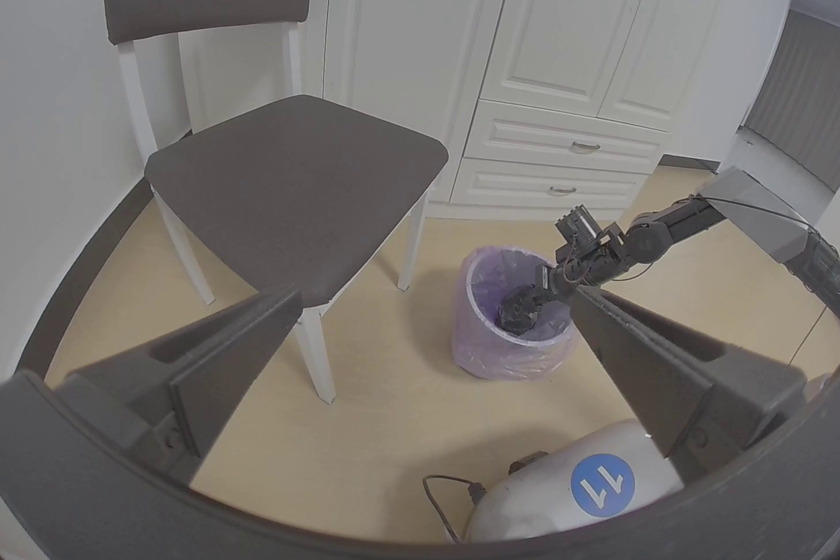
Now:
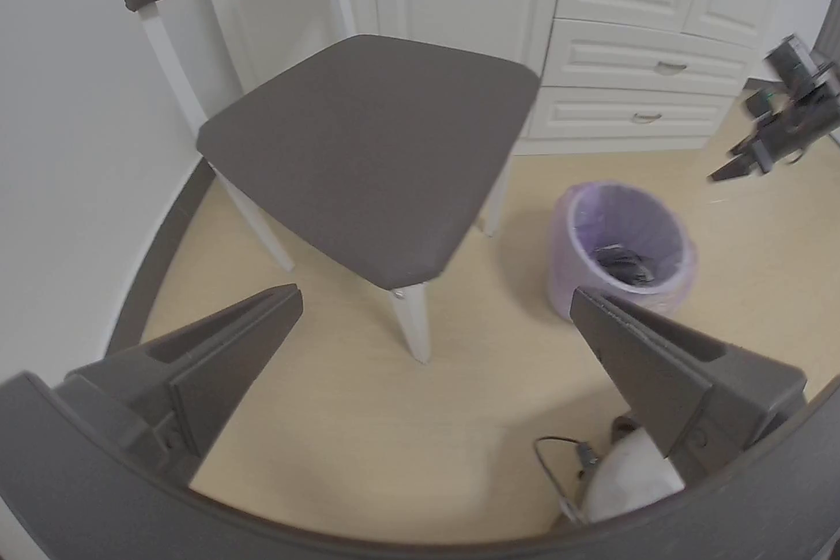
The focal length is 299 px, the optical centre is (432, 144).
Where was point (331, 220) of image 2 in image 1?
[249, 249]
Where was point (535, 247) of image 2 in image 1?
[445, 304]
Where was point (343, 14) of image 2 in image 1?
[292, 74]
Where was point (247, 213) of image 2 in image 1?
[177, 239]
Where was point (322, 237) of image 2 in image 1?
[240, 262]
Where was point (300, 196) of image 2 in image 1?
[227, 227]
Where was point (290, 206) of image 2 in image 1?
[218, 234]
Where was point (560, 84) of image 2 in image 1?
[482, 157]
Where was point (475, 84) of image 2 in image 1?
[390, 153]
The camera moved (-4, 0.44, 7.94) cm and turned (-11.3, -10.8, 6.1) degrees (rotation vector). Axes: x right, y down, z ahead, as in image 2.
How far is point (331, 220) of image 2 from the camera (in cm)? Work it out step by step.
Same point in image 1: (249, 249)
Lens distortion: too large to triangulate
Depth by eye ~ 23.6 cm
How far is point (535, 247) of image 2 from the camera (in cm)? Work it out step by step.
Same point in image 1: (445, 304)
Lens distortion: too large to triangulate
Depth by eye ~ 68.2 cm
